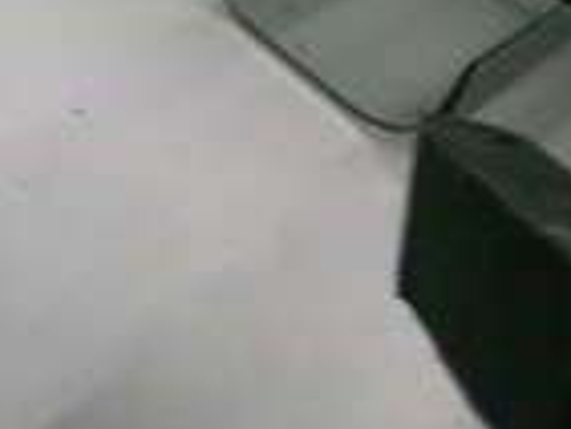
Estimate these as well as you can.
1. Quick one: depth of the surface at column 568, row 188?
3.5 inches or so.
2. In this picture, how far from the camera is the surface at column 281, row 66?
Roughly 7.2 inches from the viewpoint.
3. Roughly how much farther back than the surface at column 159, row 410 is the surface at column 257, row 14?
Looks like 2.2 inches.
